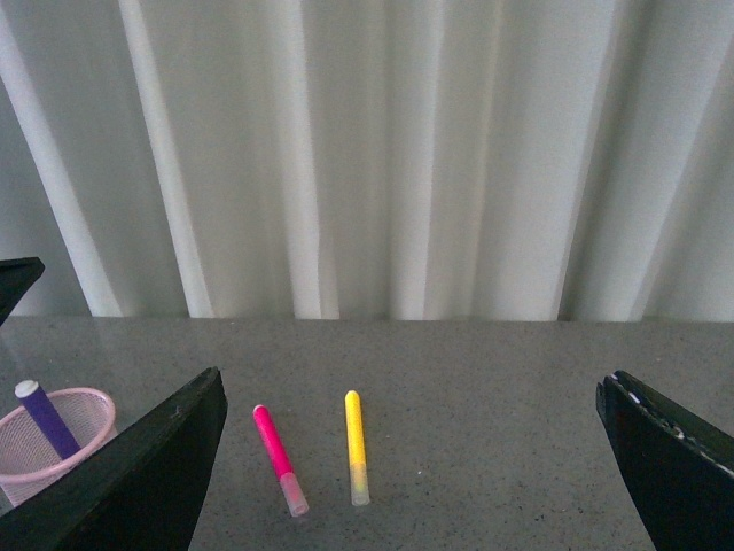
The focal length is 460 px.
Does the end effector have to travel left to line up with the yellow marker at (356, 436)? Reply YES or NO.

YES

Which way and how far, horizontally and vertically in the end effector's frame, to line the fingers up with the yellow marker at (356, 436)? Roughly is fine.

left by 2 centimetres, down by 28 centimetres

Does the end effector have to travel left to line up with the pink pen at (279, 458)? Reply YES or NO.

YES

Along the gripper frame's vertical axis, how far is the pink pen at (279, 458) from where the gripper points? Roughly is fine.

down by 28 centimetres

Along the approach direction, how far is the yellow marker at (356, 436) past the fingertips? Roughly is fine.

23 centimetres

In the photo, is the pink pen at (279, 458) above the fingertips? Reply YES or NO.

NO

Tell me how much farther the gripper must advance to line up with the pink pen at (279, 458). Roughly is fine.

21 centimetres

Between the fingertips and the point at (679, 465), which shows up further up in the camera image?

the fingertips

